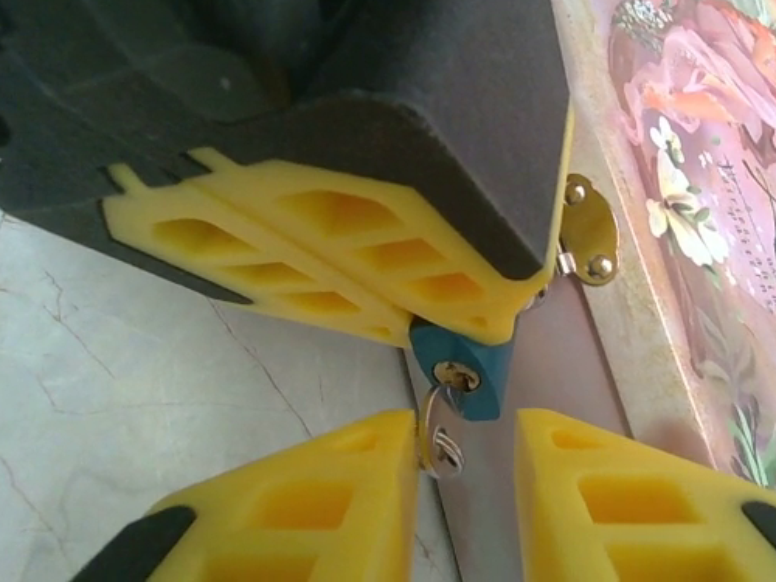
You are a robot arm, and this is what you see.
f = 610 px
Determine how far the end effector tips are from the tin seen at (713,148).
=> About 4.3 inches
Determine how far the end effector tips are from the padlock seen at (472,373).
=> About 0.4 inches
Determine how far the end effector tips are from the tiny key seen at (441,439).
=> About 0.2 inches
